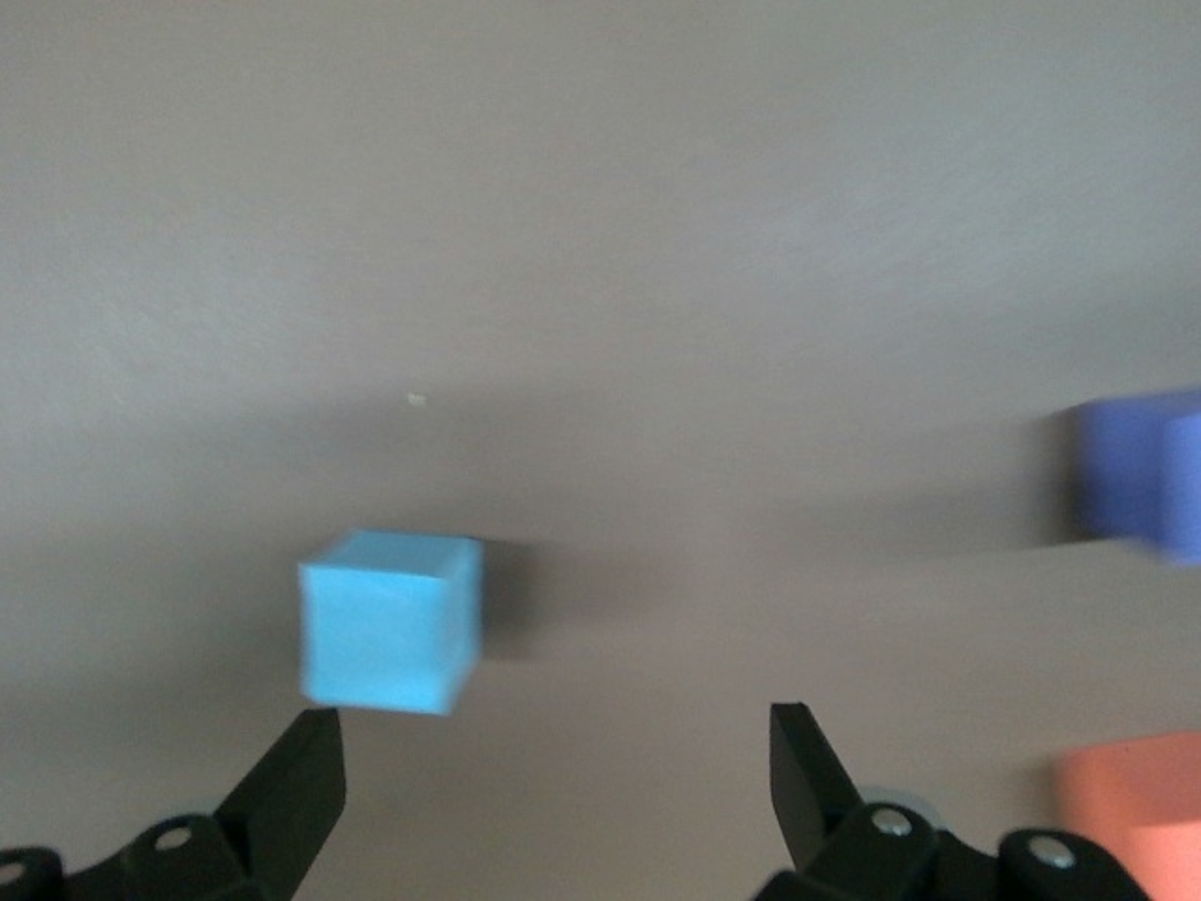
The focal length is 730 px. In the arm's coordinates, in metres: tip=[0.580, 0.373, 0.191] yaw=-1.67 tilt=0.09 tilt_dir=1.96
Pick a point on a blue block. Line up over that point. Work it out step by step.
Blue block: pixel (389, 595)
Going straight down, the gripper lands at: (611, 514)
Error right in the image ~ -0.087 m
Error up in the image ~ -0.020 m
Image right, in the arm's axes = (cos(yaw), sin(yaw)) = (cos(-1.67), sin(-1.67)) = (-0.099, -0.995)
Image up, in the arm's axes = (-sin(yaw), cos(yaw)) = (0.995, -0.099)
Move = error right * image right + error up * image up = -0.087 * (-0.099, -0.995) + (-0.020) * (0.995, -0.099) = (-0.011, 0.089) m
New position = tip + move = (0.580, 0.373) + (-0.011, 0.089) = (0.569, 0.462) m
Distance to move = sqrt((-0.011)**2 + 0.089**2) = 0.090 m
Lined up before the move (within 0.02 m)? 0.090 >= 0.02, so no
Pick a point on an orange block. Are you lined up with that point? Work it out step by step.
Orange block: pixel (1128, 793)
Going straight down, the gripper lands at: (611, 514)
Error right in the image ~ 0.241 m
Error up in the image ~ -0.127 m
Image right, in the arm's axes = (cos(yaw), sin(yaw)) = (cos(-1.67), sin(-1.67)) = (-0.099, -0.995)
Image up, in the arm's axes = (-sin(yaw), cos(yaw)) = (0.995, -0.099)
Move = error right * image right + error up * image up = 0.241 * (-0.099, -0.995) + (-0.127) * (0.995, -0.099) = (-0.150, -0.227) m
New position = tip + move = (0.580, 0.373) + (-0.150, -0.227) = (0.430, 0.146) m
Distance to move = sqrt((-0.150)**2 + (-0.227)**2) = 0.272 m
Lined up (within 0.02 m)? 0.272 >= 0.02, so no
